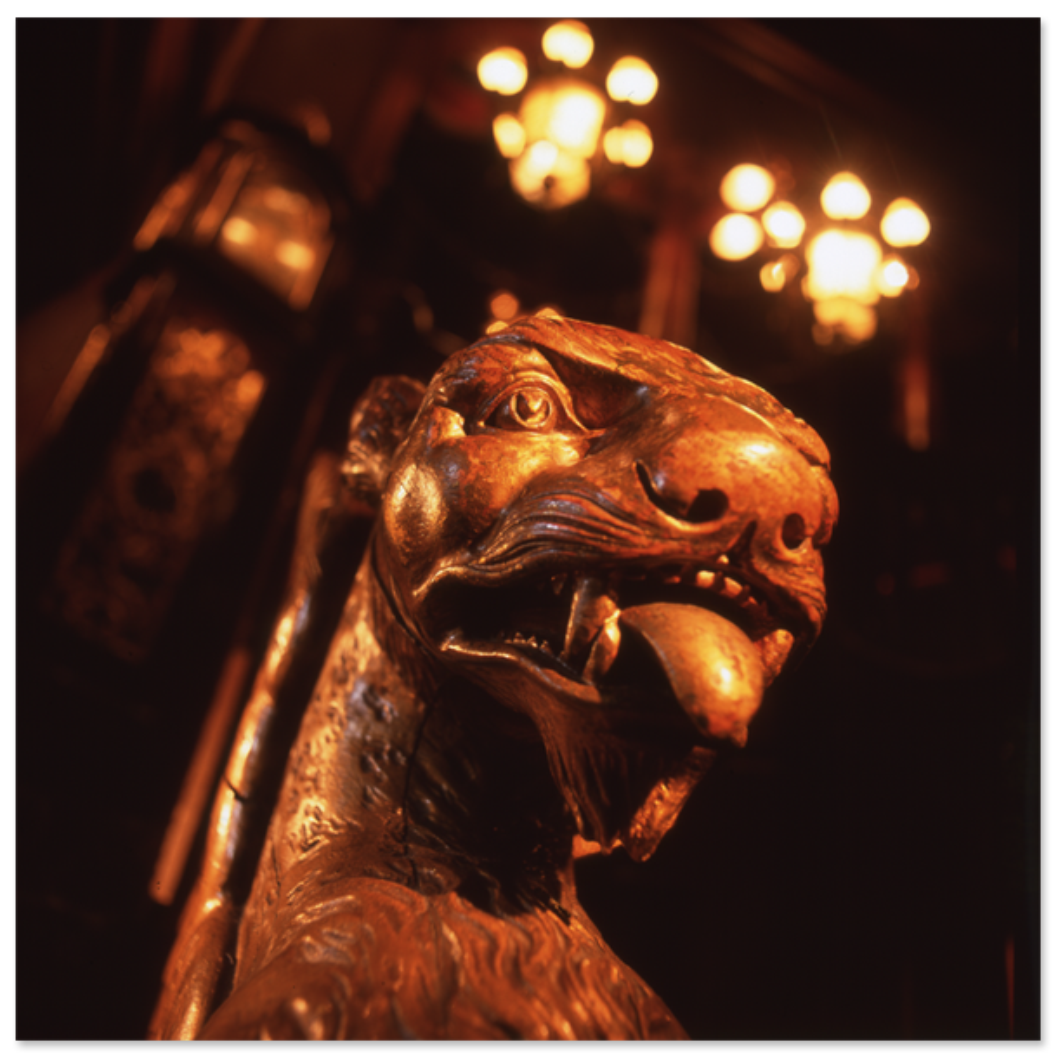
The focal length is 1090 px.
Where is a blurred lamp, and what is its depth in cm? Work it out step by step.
Pixel: (826, 250)
Edge pixels: (720, 196), (913, 288)
Apparent span = sqrt((913 - 720)**2 + (288 - 196)**2) = 214 px
Actual span ~ 70.0 cm
Distance = focal length * actual span / apparent span = 1090 * 70.0 / 214 = 356.5 cm
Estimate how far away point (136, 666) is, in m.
2.386
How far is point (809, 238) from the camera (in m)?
3.625
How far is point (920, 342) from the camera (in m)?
4.415
